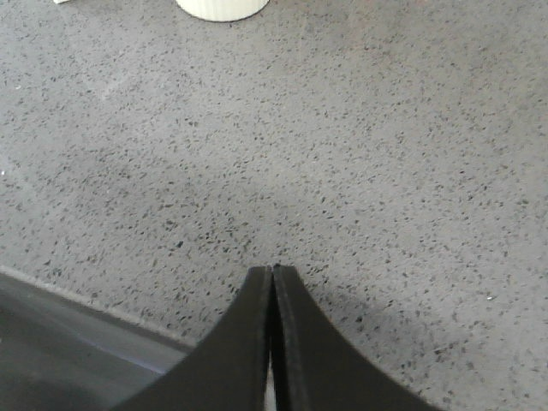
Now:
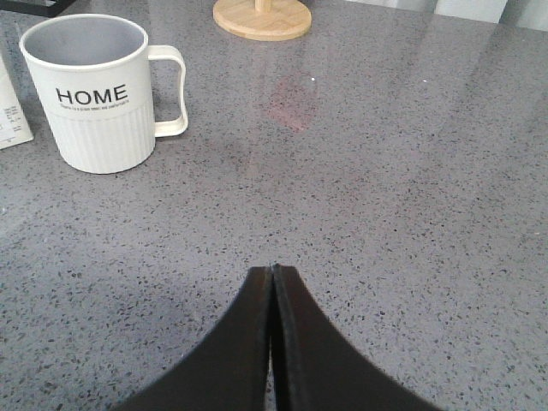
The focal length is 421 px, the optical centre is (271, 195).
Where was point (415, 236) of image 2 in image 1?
out of view
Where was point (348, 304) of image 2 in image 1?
[484, 187]
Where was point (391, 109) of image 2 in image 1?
out of view
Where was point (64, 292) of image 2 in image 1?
[182, 139]
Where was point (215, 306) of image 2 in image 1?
[333, 171]
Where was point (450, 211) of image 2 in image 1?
out of view
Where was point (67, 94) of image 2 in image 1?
out of view
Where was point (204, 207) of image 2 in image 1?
[324, 67]
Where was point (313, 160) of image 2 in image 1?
[456, 22]
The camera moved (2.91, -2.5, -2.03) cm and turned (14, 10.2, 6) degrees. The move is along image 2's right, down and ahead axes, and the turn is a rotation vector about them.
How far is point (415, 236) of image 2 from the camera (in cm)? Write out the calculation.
Match in image 1: out of view, so can't triangulate
Depth ≈ 32.7 cm
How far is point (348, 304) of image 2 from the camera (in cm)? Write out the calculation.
Match in image 1: (484, 187)
Lens distortion: small
Without the rotation = (484, 187) rotated by (-14, -10.2, -6) degrees = (403, 271)
Shift in x = 403 − 348 = 55 px
Pixels from centre = 403 − 271 = 132 px
Depth = (focal length × move right − pixels from centre × move ahead) ÷ shift = (421 × 2.91 − 132 × (-2.03)) ÷ 55 = (1225.11 − (-267.96)) ÷ 55 = 1493.07 ÷ 55 = 27.1 cm
